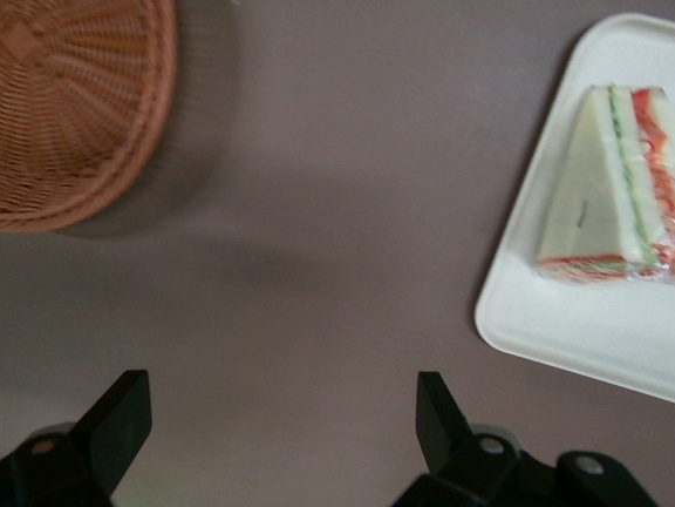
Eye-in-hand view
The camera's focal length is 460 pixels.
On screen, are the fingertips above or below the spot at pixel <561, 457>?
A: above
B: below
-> A
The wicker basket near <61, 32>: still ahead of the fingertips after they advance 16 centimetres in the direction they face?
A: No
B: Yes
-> B
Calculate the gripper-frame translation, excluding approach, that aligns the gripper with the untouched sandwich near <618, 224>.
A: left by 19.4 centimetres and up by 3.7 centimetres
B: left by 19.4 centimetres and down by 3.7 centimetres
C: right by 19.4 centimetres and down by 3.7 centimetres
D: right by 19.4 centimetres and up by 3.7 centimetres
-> D
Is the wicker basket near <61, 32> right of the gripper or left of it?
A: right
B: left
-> B
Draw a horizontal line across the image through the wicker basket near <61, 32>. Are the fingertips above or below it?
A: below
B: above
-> A
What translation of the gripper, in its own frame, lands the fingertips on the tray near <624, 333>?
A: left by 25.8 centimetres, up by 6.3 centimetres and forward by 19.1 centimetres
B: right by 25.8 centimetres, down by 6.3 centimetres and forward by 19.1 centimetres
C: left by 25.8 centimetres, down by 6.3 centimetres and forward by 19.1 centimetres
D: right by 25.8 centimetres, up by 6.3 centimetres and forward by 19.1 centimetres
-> B
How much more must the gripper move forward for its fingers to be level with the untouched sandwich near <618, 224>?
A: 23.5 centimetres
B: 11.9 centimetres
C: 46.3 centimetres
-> B
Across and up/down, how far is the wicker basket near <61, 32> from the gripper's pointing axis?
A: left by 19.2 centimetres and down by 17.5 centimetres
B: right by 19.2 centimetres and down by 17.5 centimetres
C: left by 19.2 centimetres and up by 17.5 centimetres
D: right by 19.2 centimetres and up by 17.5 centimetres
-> C
